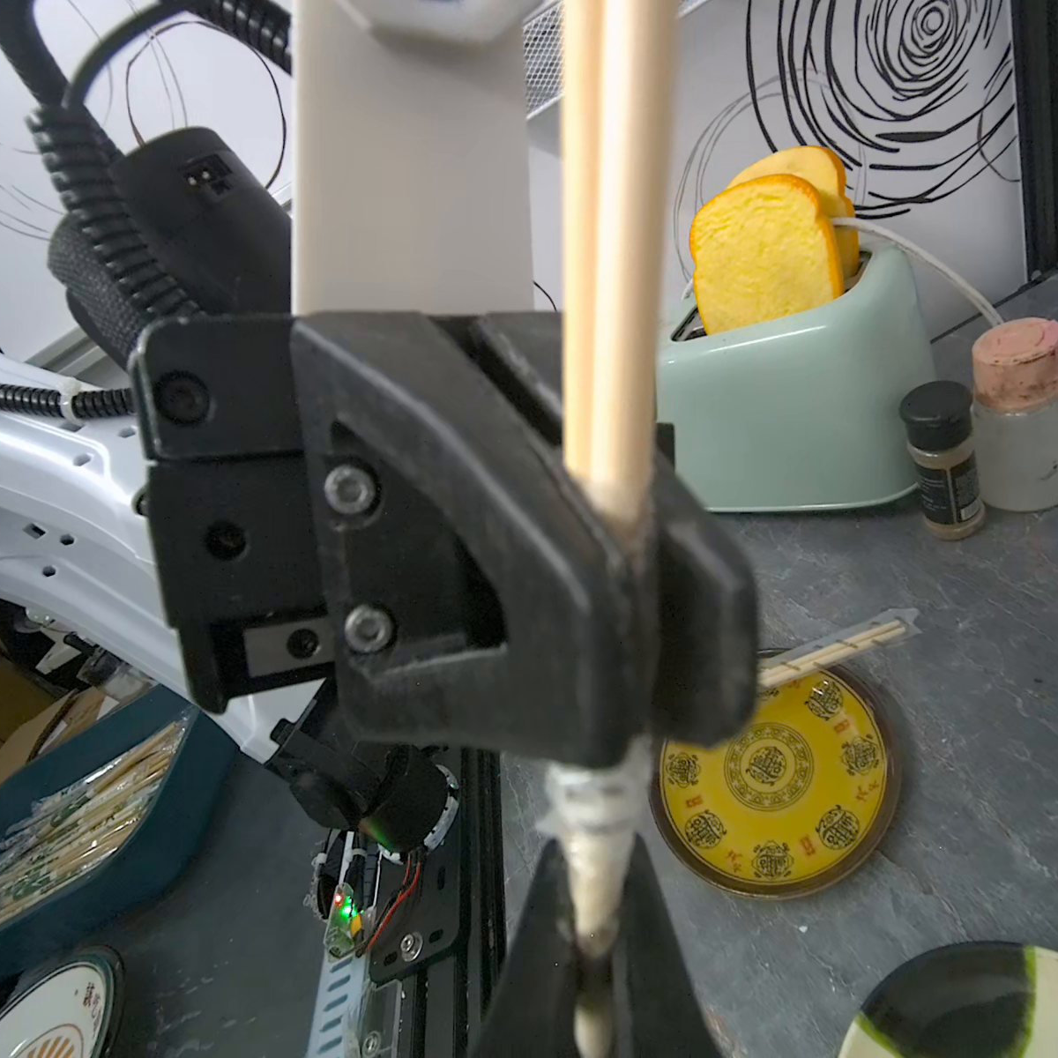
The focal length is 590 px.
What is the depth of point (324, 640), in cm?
11.7
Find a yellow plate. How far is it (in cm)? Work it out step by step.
Location: (775, 809)
Edge pixels: (675, 852), (891, 738)
Size in pixels = √((891 - 675)² + (852 - 738)²) = 244 px
Physical size ≈ 13.9 cm
Depth = focal length × physical size / size in pixels = 590 × 13.9 / 244 = 33.6 cm
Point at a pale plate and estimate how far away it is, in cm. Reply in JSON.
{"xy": [974, 1001], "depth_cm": 24.6}
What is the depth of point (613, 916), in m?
0.071
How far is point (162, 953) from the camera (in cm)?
49.3
